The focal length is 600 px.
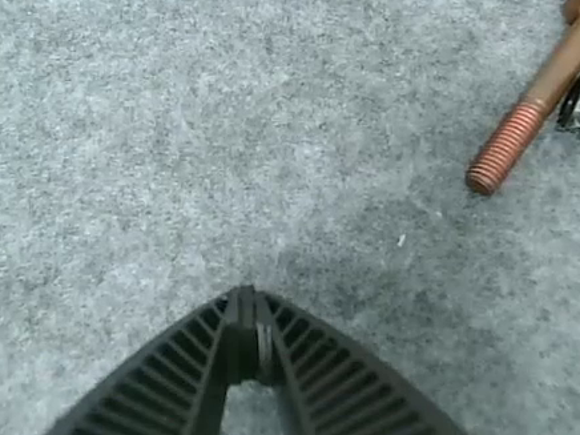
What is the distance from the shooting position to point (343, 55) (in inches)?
7.31

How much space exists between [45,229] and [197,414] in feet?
0.329

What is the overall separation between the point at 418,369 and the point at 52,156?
0.120m

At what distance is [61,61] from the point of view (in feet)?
0.619

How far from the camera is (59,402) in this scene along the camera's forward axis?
154 millimetres

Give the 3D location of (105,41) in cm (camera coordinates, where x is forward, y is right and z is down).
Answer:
(19.1, -5.9, -5.6)

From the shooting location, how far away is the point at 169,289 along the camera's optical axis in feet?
0.535

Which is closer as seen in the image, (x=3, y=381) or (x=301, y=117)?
(x=3, y=381)

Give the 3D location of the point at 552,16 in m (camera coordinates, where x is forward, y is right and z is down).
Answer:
(0.188, 0.083, -0.063)

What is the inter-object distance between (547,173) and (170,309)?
0.366 ft

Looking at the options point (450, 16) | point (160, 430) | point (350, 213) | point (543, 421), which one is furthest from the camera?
point (450, 16)

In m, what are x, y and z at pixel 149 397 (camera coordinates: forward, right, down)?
(0.095, -0.022, 0.028)

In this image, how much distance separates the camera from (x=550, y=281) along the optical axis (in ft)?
0.525

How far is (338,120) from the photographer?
17.8 centimetres

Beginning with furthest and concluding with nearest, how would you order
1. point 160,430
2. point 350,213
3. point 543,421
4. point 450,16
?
point 450,16, point 350,213, point 543,421, point 160,430

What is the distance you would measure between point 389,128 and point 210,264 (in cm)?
6.5

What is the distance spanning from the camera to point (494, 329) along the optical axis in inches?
6.15

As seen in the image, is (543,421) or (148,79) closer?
(543,421)

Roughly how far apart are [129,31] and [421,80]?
94mm

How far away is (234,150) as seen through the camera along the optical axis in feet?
0.578

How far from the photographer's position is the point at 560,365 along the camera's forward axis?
6.01 inches

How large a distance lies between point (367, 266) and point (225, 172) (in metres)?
0.049

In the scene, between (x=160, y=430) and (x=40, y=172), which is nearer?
(x=160, y=430)
